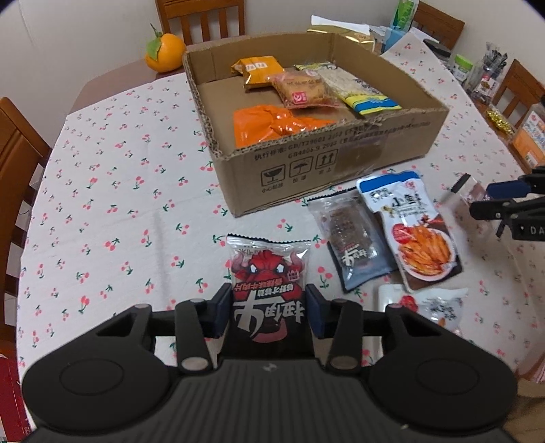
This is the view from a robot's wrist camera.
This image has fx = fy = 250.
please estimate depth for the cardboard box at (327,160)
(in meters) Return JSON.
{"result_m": 0.200}
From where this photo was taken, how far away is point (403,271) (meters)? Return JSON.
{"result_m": 0.168}
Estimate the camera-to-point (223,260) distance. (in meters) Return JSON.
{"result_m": 0.204}
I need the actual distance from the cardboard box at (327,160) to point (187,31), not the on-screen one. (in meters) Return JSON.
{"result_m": 1.074}
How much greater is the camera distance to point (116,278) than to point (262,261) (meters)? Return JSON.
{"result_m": 0.043}
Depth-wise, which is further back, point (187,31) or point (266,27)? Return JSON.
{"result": "point (266,27)"}
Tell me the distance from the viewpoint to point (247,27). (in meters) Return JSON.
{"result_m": 0.917}
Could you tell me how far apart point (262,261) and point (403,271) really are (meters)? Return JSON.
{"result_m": 0.106}
